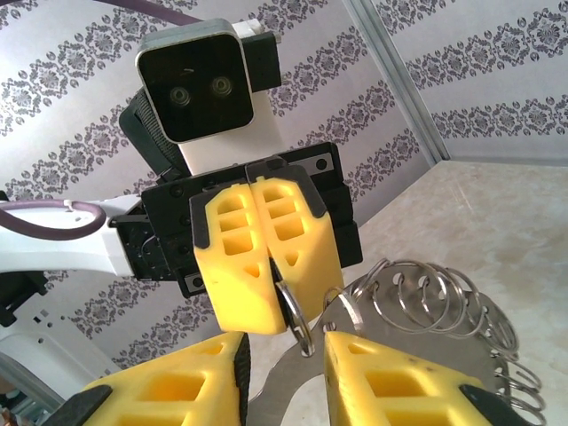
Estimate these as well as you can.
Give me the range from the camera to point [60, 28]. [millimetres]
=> 623
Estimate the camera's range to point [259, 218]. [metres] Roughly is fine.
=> 0.13
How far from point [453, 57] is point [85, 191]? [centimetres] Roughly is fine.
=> 76
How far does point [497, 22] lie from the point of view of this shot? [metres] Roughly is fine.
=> 0.54
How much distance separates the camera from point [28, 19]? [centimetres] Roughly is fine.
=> 61
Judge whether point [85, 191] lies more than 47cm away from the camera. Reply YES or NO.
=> YES.
